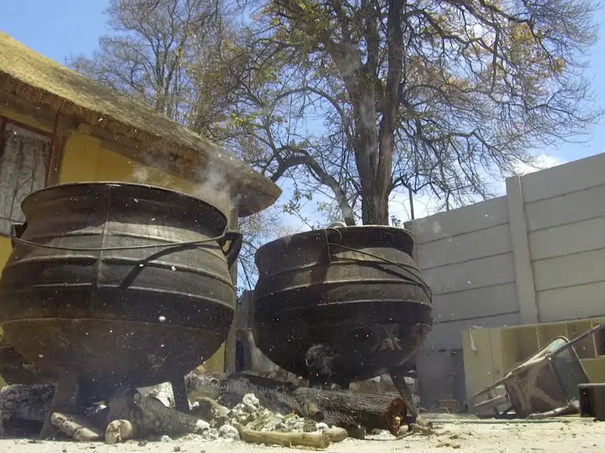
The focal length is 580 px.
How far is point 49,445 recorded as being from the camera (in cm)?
232

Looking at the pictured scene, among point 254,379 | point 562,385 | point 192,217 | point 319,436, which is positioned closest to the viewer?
point 319,436

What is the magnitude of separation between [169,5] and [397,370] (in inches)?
490

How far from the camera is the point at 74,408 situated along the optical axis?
2.69m

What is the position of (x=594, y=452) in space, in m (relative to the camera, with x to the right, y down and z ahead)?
(1.13, 0.88, 2.27)

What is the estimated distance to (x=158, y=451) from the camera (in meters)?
2.23

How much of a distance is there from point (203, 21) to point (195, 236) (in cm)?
704

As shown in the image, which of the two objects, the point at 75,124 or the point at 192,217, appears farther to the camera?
the point at 75,124

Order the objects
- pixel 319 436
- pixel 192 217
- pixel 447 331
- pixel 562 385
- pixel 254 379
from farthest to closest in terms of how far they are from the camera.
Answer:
pixel 447 331 > pixel 562 385 > pixel 254 379 > pixel 192 217 > pixel 319 436

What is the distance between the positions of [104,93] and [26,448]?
17.3ft

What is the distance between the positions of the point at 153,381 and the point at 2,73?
3445 millimetres

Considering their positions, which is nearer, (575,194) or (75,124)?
(75,124)

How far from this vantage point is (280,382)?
11.9 ft

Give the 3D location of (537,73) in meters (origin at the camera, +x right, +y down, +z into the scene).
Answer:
(3.70, -2.42, 9.24)

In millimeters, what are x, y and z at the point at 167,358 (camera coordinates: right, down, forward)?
(-648, 636, 2747)

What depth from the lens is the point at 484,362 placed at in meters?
8.05

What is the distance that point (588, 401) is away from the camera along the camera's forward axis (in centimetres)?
449

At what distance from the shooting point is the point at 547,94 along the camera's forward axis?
927 centimetres

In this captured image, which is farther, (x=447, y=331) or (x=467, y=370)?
(x=447, y=331)

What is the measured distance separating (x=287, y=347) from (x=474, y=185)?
7.14 m

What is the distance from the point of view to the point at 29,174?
18.7 feet

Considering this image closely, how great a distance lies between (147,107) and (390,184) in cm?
372

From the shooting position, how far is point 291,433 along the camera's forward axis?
2.50 m
